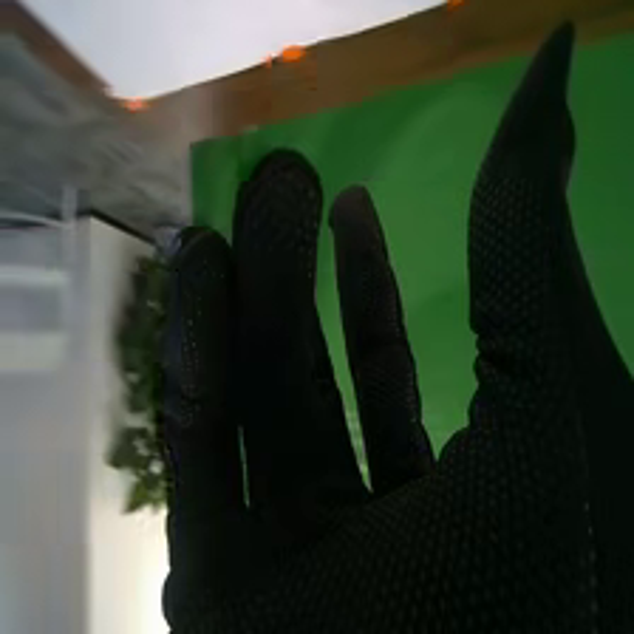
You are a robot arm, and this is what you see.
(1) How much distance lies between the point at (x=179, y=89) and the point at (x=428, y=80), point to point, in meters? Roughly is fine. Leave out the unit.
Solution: 0.2
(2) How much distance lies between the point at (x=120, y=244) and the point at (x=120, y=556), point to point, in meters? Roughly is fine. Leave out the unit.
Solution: 1.4
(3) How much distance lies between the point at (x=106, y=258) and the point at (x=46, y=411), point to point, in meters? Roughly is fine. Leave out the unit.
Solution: 0.8
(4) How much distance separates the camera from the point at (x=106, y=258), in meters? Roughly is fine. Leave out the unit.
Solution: 2.5
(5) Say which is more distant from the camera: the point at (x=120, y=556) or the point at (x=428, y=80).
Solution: point at (x=120, y=556)
